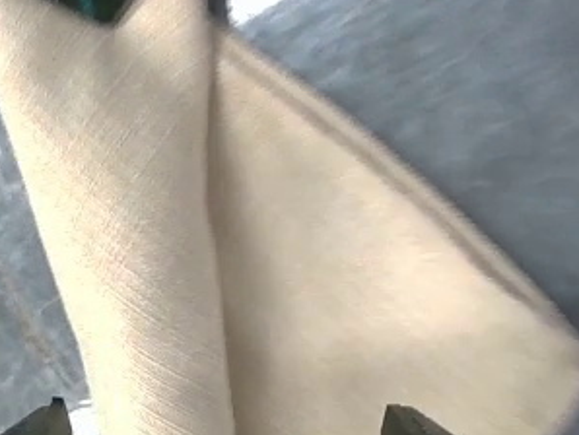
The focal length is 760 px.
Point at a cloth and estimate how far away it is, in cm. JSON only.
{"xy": [267, 286], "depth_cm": 20.8}
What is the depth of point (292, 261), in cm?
20.3
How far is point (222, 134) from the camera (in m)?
0.199
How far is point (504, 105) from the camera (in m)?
0.173
